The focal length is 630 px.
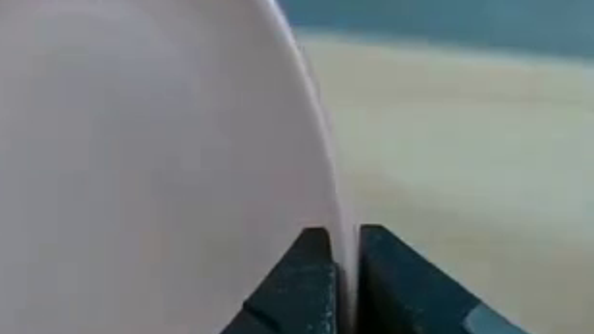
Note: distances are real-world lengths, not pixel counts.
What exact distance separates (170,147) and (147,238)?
0.073 ft

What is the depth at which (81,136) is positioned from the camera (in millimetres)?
145

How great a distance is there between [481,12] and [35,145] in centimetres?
170.7

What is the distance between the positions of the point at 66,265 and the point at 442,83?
0.223 metres

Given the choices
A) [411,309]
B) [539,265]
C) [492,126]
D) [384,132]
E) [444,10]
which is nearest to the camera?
[411,309]

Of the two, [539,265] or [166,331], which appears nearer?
[166,331]

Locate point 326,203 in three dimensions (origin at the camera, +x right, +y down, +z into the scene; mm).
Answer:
(5, 6, 103)

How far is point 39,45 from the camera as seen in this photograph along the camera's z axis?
0.145 m

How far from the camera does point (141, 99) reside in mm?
135

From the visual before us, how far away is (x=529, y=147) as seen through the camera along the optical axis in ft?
0.876

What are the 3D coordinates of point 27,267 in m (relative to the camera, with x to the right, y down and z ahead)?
(-0.067, 0.025, 0.155)

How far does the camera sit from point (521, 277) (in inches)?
9.30

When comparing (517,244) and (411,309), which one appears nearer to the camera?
(411,309)

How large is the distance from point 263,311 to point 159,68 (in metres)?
0.072

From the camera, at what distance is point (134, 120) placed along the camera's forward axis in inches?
5.39

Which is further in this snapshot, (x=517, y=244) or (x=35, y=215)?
(x=517, y=244)

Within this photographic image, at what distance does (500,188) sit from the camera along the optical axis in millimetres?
263

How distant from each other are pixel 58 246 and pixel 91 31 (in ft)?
0.172

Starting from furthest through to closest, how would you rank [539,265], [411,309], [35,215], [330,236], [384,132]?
[384,132], [539,265], [35,215], [330,236], [411,309]

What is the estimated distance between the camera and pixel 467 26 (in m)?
1.702

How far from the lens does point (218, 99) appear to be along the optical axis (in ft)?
0.399

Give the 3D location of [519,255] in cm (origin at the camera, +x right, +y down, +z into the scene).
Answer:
(8.4, 3.4, 24.0)

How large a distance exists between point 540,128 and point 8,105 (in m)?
0.212
